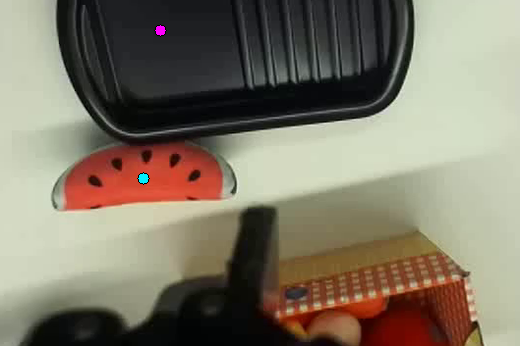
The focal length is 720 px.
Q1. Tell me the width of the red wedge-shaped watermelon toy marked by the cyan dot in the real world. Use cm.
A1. 4.4

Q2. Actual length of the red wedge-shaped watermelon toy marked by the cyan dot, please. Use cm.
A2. 12.8

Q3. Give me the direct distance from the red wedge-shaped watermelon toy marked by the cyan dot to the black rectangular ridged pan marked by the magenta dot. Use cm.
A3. 11.4

